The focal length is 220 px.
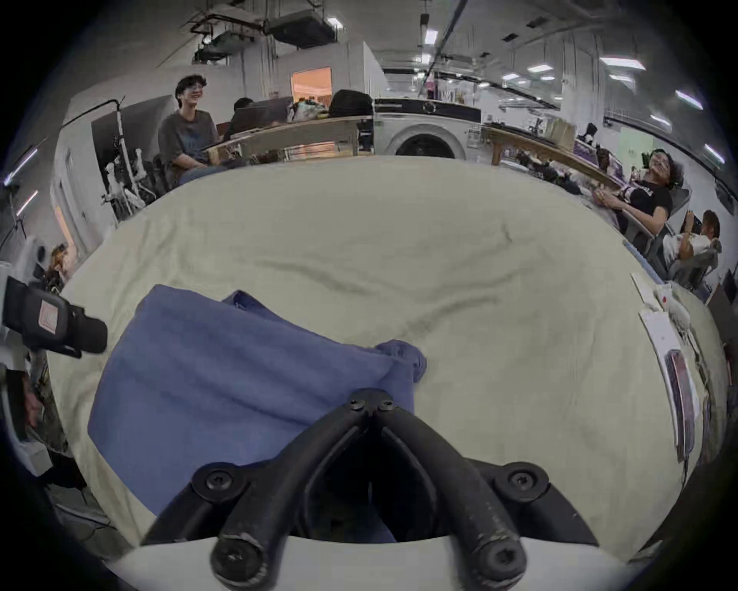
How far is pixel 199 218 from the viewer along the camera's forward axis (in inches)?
13.95

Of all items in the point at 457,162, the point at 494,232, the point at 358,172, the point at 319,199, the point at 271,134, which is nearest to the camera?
the point at 494,232

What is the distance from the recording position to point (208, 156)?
41.87 inches

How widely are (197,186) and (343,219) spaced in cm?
89.3

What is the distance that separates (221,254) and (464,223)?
1.104ft

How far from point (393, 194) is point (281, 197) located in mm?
221

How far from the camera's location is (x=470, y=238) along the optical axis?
0.833 ft

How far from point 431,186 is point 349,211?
22.1cm

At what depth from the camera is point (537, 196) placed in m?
0.460

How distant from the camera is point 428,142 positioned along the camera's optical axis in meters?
0.976

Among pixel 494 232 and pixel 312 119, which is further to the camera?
pixel 312 119

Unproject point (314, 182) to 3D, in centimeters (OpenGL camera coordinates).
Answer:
(-12.7, 26.2, -45.6)

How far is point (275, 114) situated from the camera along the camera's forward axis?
1.001m

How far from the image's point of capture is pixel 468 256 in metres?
0.227

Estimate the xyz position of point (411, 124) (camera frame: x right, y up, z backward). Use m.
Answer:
(0.219, 0.892, -0.901)

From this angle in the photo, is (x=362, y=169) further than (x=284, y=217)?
Yes

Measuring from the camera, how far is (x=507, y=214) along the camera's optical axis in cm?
32.4

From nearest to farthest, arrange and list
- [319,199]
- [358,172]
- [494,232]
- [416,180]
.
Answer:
[494,232] → [319,199] → [416,180] → [358,172]

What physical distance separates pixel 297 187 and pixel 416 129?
893 mm

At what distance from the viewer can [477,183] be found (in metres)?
0.464

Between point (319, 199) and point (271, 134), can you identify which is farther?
point (271, 134)

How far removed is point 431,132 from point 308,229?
3.567 ft

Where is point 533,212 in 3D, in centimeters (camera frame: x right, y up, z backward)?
(34.4, 17.5, -35.2)
